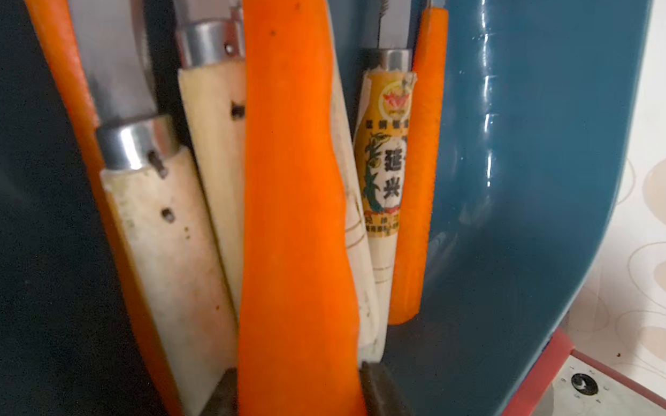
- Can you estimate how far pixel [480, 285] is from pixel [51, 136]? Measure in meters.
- Taking depth into account, pixel [51, 136] and pixel [480, 285] are 0.21 meters apart.
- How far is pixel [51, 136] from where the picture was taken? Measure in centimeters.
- In camera coordinates, pixel [51, 136] has a depth of 9 centimeters.
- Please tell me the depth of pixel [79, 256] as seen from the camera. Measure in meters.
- Relative to the camera, pixel [79, 256] sits at a depth of 0.10 meters.
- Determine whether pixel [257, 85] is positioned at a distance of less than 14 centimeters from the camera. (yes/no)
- yes
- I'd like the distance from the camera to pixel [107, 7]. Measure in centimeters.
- From the viewpoint of this photo, pixel [107, 7] is 7 centimeters away.
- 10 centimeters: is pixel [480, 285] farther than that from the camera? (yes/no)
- yes
